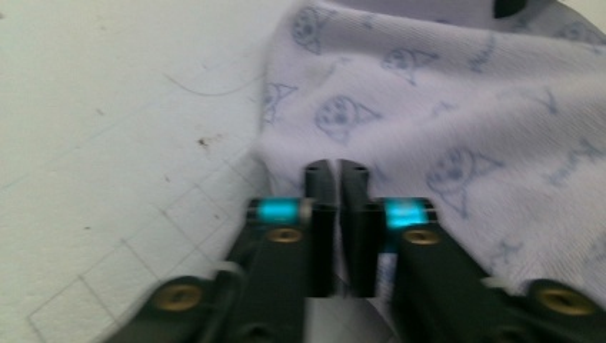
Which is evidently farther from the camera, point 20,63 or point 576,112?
point 20,63

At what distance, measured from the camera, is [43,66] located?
0.174 metres

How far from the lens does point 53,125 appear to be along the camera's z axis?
0.156 m

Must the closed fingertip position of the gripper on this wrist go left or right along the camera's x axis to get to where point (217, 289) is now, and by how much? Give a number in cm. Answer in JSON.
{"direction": "left", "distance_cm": 2.6}

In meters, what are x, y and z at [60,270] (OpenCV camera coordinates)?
(-0.098, 0.040, 0.124)

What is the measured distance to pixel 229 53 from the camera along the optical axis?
0.670 ft

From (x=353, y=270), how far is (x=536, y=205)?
0.091 m

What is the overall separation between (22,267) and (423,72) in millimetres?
204

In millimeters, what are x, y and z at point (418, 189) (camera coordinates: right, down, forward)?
(50, 8, 136)

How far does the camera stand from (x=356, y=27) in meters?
0.171

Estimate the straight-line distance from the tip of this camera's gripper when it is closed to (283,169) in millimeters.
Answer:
31

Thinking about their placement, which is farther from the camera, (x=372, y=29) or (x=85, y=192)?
(x=372, y=29)

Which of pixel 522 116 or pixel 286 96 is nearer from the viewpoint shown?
pixel 522 116

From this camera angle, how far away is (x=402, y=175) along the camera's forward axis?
0.136 m

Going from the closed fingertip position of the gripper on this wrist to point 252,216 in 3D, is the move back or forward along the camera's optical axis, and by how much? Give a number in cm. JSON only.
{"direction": "back", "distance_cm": 3.0}

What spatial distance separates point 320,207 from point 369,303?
0.243ft

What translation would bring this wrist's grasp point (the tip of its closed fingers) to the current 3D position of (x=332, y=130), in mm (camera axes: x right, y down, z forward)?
(5, -28, 42)

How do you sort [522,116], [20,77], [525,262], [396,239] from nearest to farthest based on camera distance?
[396,239] < [525,262] < [522,116] < [20,77]

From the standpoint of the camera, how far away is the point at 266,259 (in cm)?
6.4

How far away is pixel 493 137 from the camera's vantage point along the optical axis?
13.8 centimetres

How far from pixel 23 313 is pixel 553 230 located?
20.2 centimetres

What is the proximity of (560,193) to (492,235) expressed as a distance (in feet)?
0.113

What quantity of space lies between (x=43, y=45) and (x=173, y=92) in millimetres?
83

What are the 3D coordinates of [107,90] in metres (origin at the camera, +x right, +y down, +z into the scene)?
(-0.109, -0.045, 0.173)

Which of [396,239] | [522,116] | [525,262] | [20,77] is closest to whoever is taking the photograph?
[396,239]

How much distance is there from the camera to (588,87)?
0.135 metres

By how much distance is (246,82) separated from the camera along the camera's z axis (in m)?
0.194
